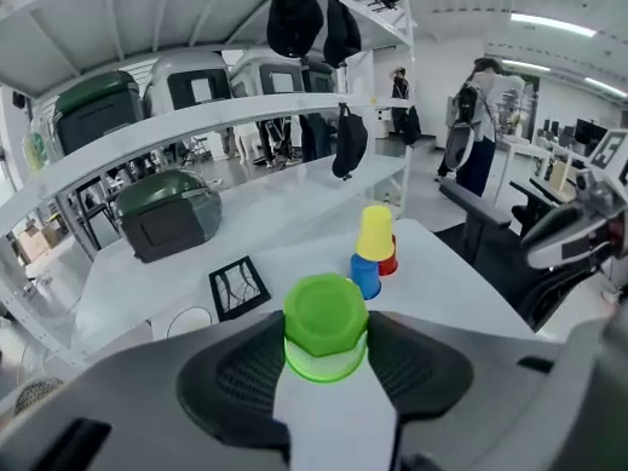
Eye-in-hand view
Looking at the yellow cup at (373, 245), how wide is it? [centimetres] Roughly is fine. Leave out the unit.
5
which one is more distant the blue cup at (366, 275) or the red cup at (387, 266)
red cup
Looking at this picture, how long is the yellow cup at (373, 245)? [centimetres] Roughly is fine. Leave out the unit.
10
